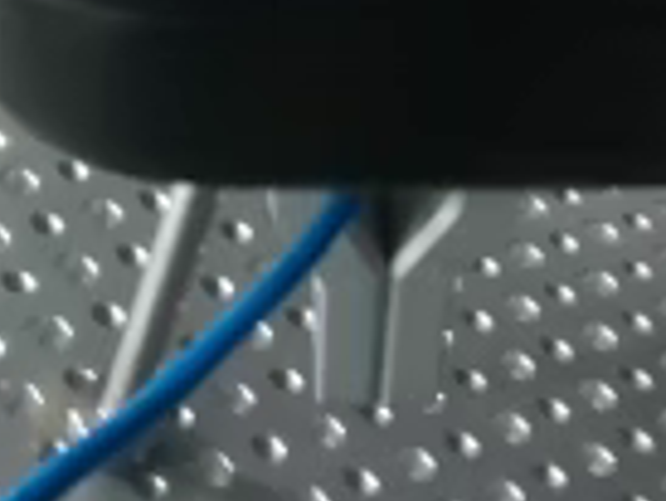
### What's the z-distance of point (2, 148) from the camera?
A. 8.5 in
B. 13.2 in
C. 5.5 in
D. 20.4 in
B

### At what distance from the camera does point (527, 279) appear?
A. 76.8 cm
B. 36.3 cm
B

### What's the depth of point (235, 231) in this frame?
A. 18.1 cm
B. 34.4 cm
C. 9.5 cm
B

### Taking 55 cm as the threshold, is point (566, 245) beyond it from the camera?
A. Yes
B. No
B

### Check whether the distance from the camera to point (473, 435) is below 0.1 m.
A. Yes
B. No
B

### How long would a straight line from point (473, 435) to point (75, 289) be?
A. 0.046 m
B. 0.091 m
B

